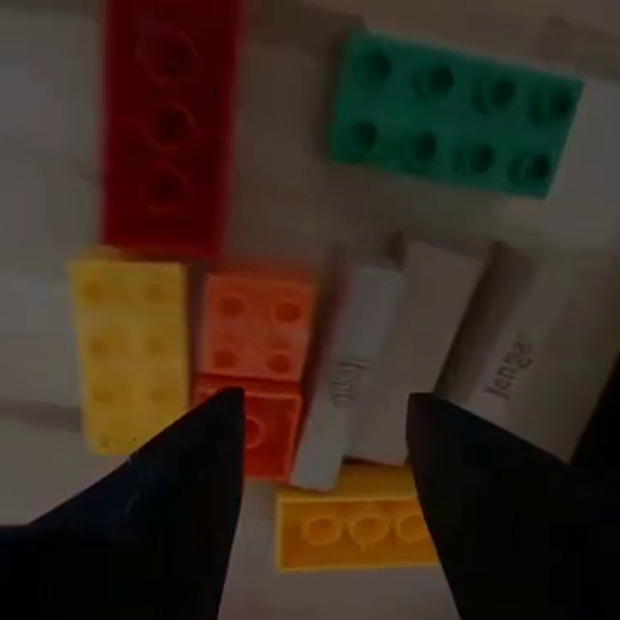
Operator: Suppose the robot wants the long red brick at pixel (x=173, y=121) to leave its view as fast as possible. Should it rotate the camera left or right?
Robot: right
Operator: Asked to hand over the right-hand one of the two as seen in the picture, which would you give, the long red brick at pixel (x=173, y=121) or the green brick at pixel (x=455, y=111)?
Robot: the green brick
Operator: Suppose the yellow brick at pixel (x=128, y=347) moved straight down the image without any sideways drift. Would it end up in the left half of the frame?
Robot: yes
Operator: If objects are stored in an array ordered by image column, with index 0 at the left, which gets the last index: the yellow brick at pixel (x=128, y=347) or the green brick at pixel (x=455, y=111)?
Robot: the green brick
